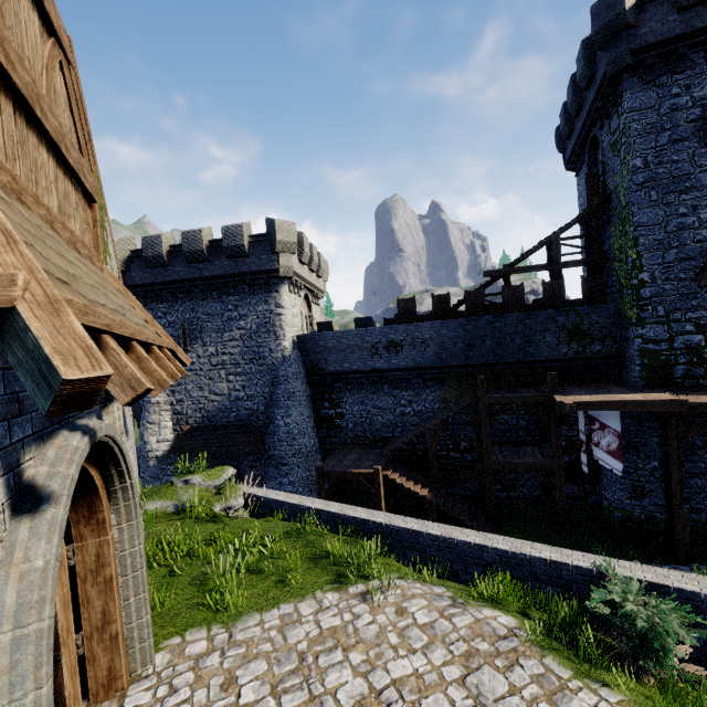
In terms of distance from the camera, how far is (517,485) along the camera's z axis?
65.2ft

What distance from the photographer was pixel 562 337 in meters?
18.4

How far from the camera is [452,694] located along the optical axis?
4531 millimetres

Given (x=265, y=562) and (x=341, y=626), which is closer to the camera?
(x=341, y=626)

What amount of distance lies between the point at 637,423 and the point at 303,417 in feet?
53.7

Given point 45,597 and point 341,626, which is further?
point 341,626

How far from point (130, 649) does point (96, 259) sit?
18.7ft

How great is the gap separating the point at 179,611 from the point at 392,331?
1668 centimetres

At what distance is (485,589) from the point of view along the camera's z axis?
6.71 meters

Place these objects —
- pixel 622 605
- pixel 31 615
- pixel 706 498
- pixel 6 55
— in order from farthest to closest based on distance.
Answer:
pixel 706 498 > pixel 622 605 > pixel 6 55 > pixel 31 615

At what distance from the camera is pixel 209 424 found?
22.1 metres

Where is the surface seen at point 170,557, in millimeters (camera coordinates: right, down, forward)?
(-4243, 4730, 8203)

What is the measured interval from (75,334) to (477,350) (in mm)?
20046

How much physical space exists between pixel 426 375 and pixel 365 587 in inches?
594

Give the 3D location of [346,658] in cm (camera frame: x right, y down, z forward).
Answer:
(-10, 446, 516)

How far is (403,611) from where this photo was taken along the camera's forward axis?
19.7 ft

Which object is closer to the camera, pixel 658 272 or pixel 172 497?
pixel 172 497

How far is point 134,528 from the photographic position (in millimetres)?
5199

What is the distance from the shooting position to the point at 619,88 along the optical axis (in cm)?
1583

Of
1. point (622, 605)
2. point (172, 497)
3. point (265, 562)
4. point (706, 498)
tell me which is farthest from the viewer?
point (706, 498)

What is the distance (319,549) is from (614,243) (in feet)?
63.2

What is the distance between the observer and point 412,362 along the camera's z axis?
2073cm

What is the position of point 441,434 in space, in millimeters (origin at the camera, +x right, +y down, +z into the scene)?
(5202, 4809, 20938)
